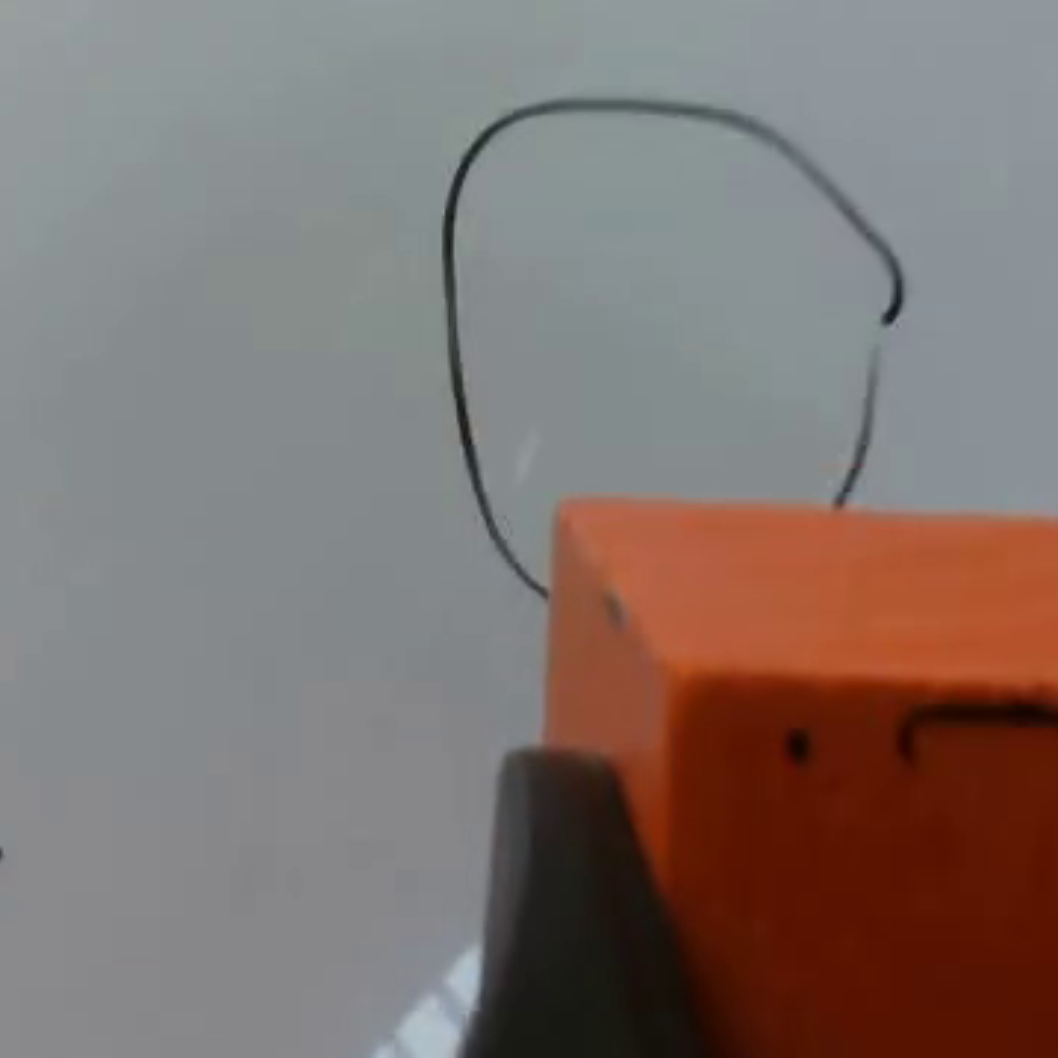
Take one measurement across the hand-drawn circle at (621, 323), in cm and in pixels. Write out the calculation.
True size ≈ 9.1 cm
Edges: (451, 378), (884, 240)
Size in the image = √((884 − 451)² + (378 − 240)²) = 454 px
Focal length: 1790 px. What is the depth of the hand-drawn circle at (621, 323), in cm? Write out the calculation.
Distance = focal length × true size / size in the image = 1790 × 9.1 / 454 = 35.9 cm
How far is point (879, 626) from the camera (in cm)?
11.0
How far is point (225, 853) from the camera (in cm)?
31.8
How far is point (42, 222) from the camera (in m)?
0.35
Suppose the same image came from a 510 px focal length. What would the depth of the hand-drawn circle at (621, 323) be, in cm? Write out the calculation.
Distance = focal length × true size / size in the image = 510 × 9.1 / 454 = 10.2 cm
